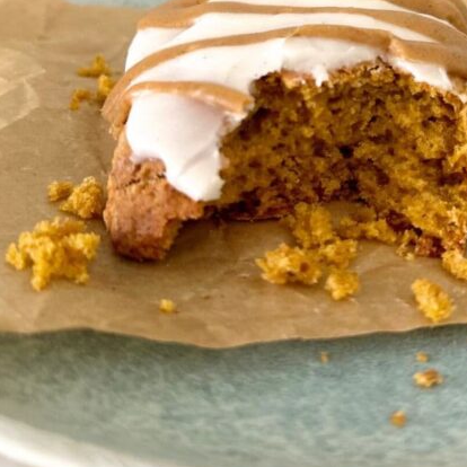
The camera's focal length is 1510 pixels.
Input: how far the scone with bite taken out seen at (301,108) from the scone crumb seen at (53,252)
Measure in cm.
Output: 7.0 cm
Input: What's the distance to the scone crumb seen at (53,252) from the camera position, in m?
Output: 0.298 m
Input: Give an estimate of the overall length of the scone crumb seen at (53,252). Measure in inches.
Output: 0.7 in
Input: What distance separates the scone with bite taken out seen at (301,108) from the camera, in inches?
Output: 13.4 in
